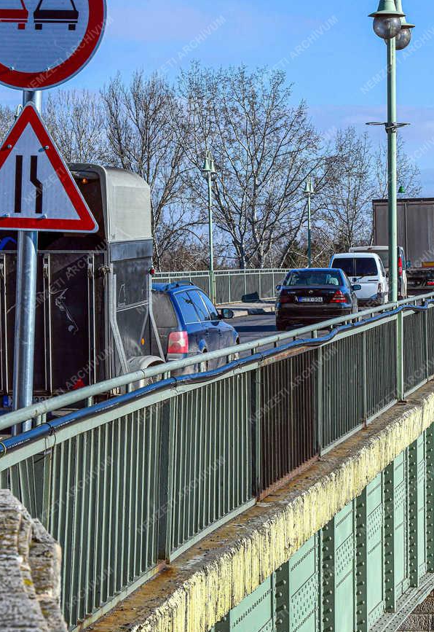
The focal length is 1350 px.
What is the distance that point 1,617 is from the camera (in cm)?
267

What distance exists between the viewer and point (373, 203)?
43022mm

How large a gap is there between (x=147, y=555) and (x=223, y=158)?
2498 inches

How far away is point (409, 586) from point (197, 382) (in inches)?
336

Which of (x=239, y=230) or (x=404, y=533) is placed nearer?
(x=404, y=533)

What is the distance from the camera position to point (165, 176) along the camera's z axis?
65.9 metres

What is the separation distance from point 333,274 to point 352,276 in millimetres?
7364

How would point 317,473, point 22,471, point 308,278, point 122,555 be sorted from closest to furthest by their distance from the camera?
1. point 22,471
2. point 122,555
3. point 317,473
4. point 308,278

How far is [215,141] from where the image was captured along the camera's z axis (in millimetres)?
68467

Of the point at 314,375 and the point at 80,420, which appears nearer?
the point at 80,420

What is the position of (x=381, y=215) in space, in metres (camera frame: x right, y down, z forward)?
(5.18, -3.16, 42.26)

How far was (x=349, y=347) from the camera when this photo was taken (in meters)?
11.2

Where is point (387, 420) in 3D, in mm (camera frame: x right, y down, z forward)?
(1584, 970, 12519)

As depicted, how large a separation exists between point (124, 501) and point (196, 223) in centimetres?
6074

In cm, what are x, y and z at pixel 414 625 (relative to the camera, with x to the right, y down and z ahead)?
(311, 486, 2111)

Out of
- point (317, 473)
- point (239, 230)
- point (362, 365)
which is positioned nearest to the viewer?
point (317, 473)

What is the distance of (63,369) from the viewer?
1358 cm

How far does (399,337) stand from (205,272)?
109 feet

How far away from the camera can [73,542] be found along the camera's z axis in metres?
5.18

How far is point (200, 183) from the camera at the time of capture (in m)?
65.7

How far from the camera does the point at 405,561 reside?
14690 mm

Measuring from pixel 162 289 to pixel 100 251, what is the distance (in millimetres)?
4205

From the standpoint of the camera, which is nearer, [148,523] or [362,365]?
[148,523]
